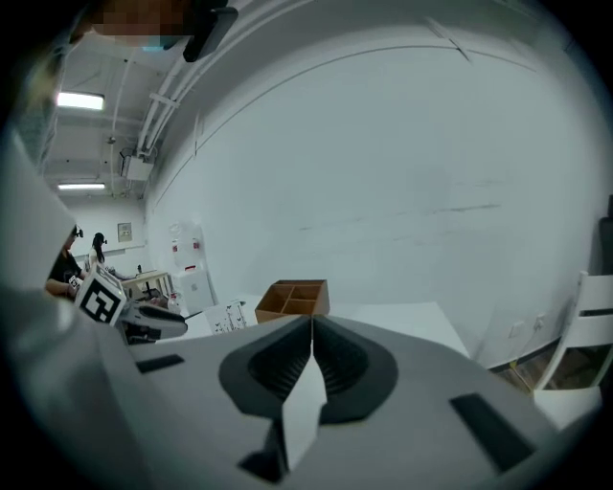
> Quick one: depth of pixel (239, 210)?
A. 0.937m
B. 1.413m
A
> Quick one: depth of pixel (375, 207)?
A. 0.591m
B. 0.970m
A
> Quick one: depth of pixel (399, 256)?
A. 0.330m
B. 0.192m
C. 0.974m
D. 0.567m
D
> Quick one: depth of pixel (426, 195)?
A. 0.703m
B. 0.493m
B
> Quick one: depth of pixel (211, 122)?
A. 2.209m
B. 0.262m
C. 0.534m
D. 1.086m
D
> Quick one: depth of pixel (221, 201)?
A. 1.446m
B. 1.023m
B
